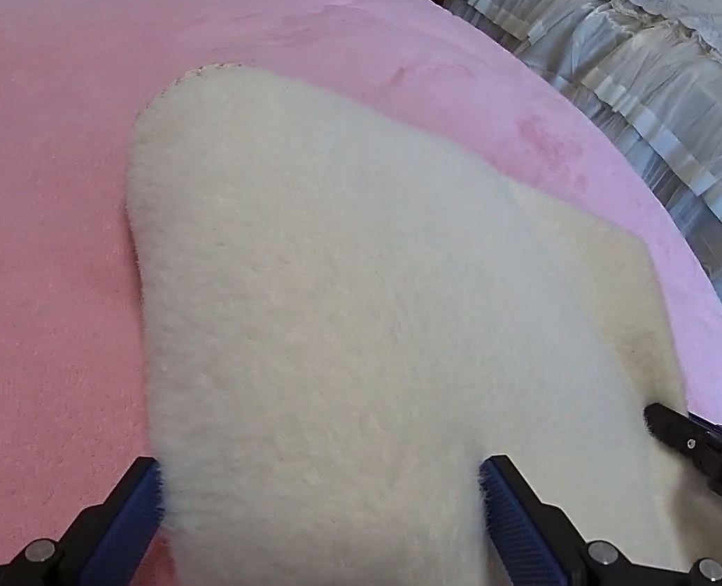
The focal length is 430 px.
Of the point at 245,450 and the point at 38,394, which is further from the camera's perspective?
the point at 38,394

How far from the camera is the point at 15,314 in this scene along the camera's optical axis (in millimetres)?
147

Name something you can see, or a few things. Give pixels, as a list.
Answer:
- cream fleece garment [354,322]
- pale frilled cover [690,77]

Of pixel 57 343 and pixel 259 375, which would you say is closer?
pixel 259 375

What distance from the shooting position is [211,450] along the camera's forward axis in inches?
4.18

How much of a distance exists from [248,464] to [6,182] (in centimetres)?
23.7

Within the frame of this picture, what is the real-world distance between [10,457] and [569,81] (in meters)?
1.358

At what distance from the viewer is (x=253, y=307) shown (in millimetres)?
125

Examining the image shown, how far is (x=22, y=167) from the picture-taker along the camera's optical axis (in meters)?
0.203

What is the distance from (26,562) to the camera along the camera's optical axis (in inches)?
1.96

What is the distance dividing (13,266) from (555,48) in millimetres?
1391

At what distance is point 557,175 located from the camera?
1.277 feet

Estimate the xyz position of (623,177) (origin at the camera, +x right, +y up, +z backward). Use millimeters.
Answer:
(337, 157, -465)

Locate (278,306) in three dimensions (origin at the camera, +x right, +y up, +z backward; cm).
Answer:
(-2.5, -0.4, -12.6)

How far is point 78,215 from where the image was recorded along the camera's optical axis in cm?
19.2

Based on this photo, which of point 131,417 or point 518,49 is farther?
point 518,49

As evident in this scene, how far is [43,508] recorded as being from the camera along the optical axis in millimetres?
107

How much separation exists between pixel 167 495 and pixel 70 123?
0.902ft
